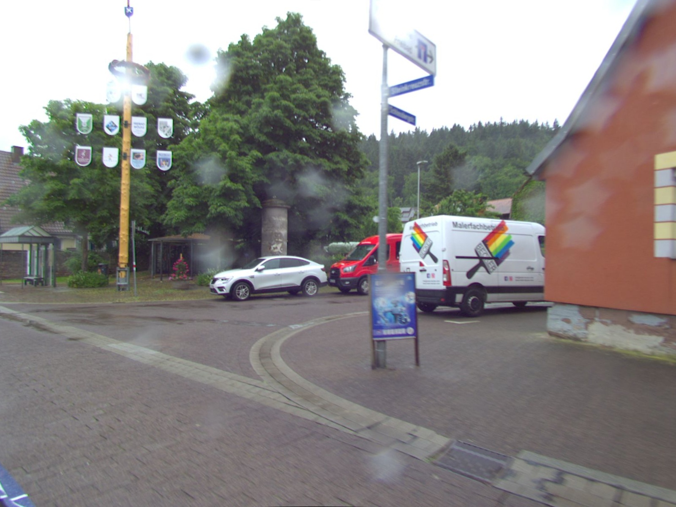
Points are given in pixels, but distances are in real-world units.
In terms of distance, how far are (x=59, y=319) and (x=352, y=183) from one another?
2057 centimetres

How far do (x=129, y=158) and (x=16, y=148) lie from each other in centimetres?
2450

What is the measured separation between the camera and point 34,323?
9.63 meters

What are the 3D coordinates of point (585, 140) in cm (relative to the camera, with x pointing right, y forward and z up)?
(393, 690, 175)

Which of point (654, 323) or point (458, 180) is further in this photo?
point (458, 180)

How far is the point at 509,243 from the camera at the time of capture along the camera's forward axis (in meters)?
11.2

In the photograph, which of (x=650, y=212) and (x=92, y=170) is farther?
(x=92, y=170)

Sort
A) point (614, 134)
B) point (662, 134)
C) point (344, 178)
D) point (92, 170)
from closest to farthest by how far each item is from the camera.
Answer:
point (662, 134) < point (614, 134) < point (92, 170) < point (344, 178)

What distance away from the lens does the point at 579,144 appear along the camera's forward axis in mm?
6955

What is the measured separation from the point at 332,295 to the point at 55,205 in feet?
42.1

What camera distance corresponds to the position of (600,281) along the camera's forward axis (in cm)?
672

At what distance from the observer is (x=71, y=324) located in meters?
9.37

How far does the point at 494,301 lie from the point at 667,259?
4951 millimetres

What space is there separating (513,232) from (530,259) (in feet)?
2.81

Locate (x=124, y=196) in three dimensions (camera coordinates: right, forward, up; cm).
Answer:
(-942, 1810, 243)

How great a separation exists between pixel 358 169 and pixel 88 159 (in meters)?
14.7

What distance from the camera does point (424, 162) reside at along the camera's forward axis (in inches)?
918

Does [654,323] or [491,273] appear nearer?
[654,323]

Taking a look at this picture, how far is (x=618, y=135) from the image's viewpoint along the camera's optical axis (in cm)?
652

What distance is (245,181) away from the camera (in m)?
21.2

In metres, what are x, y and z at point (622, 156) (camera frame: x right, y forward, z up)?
(4.21, 6.46, 1.41)

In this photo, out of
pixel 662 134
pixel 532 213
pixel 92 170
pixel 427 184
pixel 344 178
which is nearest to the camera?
pixel 662 134

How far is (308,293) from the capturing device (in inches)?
630
